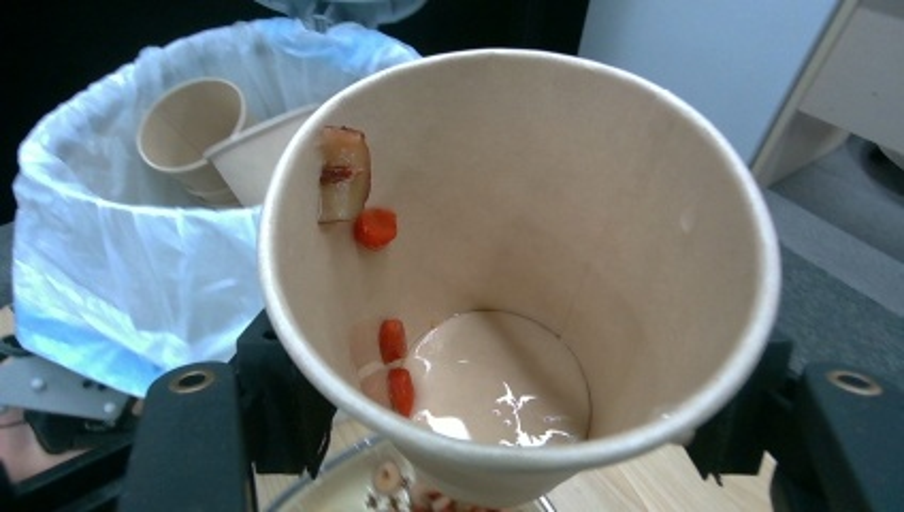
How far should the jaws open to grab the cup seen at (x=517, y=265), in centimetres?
about 7.3 cm

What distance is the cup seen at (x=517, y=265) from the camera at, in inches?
about 6.2 in

